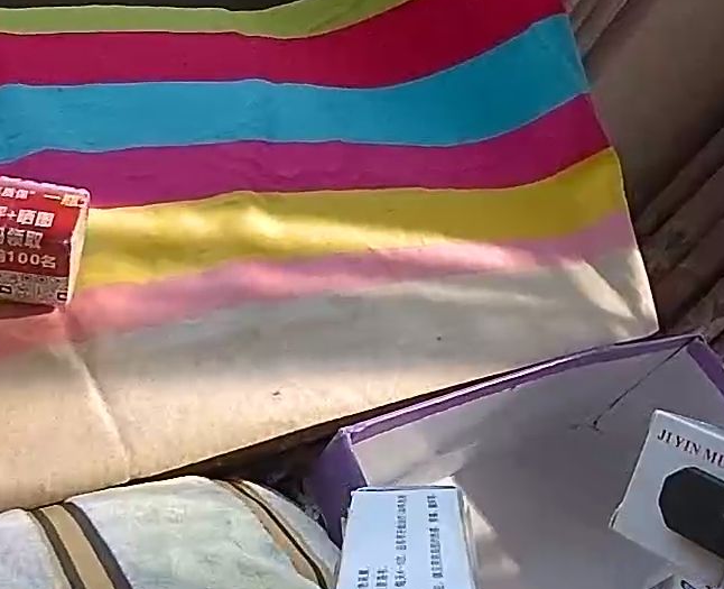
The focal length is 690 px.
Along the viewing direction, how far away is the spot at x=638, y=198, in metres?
1.097 metres
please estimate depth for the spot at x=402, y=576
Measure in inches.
4.3 inches
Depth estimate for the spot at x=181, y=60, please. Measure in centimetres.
39.6 centimetres
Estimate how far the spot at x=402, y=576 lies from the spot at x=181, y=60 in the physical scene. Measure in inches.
14.3 inches
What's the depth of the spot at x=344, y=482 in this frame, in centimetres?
23.7 centimetres
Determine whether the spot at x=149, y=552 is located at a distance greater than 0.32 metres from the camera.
no
